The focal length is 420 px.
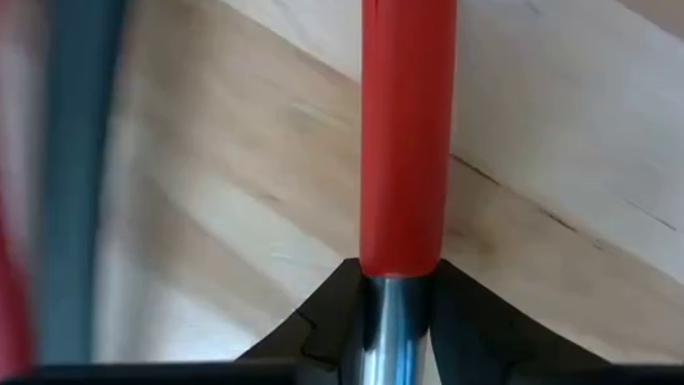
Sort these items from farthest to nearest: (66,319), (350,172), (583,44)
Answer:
(66,319)
(350,172)
(583,44)

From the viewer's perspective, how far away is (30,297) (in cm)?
15.0

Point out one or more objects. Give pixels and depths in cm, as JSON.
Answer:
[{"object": "red handle", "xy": [408, 122], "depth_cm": 8.7}]

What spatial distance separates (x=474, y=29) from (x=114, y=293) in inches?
5.53

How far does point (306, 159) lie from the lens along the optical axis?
0.116 meters

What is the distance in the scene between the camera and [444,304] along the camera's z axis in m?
0.084

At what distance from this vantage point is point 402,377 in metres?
0.097

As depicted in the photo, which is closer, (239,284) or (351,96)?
(351,96)

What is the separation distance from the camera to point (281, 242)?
125 mm

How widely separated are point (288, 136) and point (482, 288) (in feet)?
0.209

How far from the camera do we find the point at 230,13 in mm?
110

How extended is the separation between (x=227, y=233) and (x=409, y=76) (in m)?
0.074

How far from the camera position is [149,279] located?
0.140 m

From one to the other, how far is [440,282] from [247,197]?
62 millimetres

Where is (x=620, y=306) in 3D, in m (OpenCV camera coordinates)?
(0.074, 0.030, 0.106)

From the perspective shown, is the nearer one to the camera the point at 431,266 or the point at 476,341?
the point at 476,341

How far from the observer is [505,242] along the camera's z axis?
0.358 ft

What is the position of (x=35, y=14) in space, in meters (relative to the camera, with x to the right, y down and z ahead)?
(-0.089, -0.052, 0.125)
